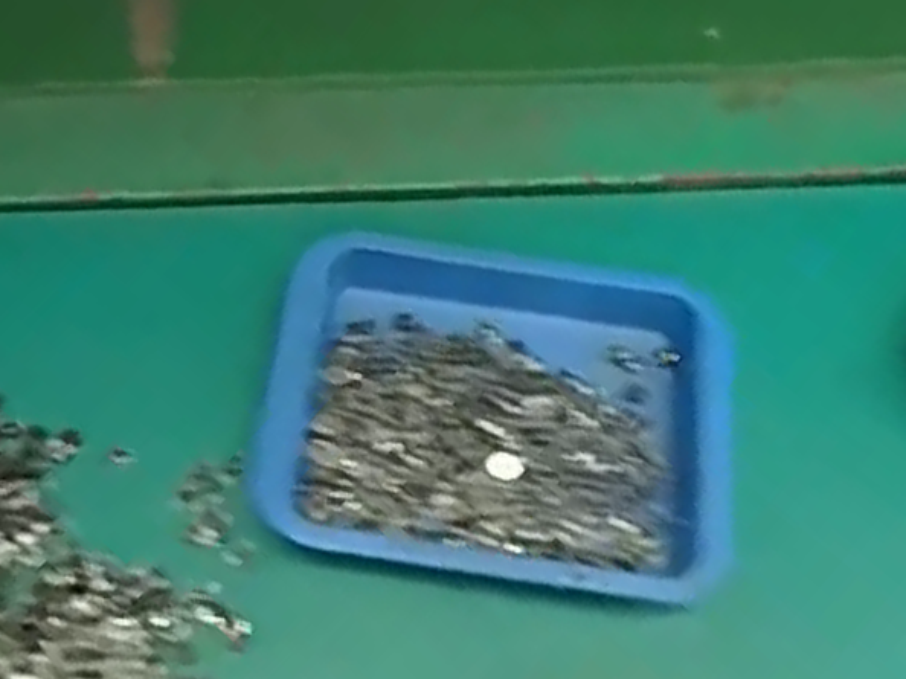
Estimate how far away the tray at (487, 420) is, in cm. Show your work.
Endpoints: (264, 386), (731, 459)
Physical span ≈ 16.6 cm
Span in pixels = √((731 − 264)² + (459 − 386)²) = 473 px
Focal length ≈ 1200 px
Distance = focal length × physical span ÷ span in pixels = 1200 × 16.6 ÷ 473 = 42.1 cm
